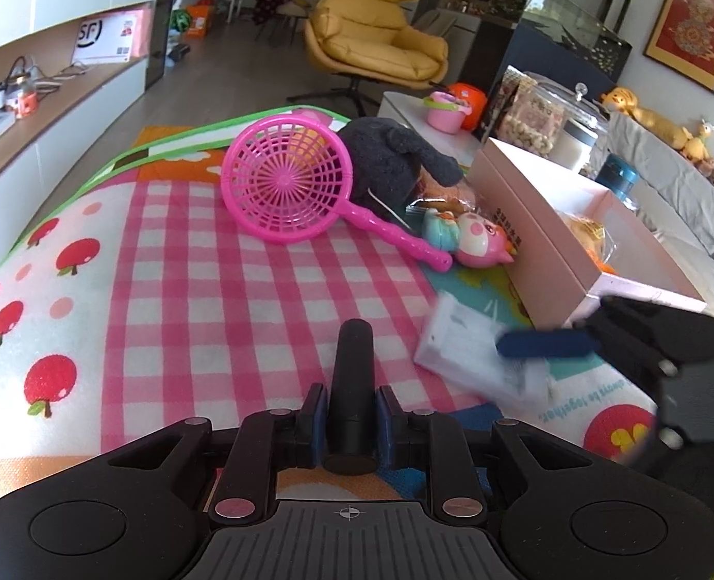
the spot at (x=657, y=190) camera depth (m): 1.629
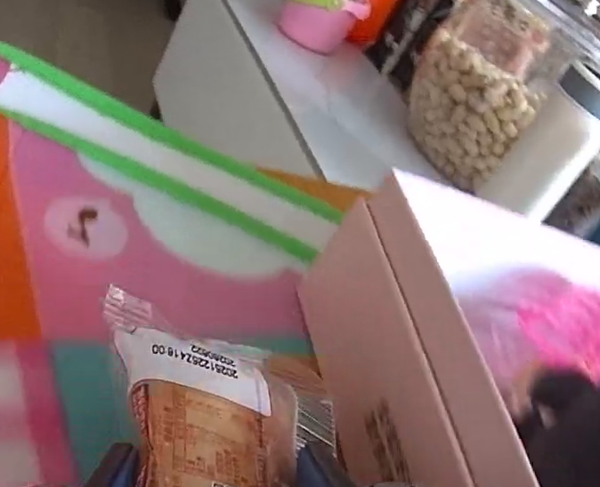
the spot at (x=512, y=451) camera depth (m): 0.156
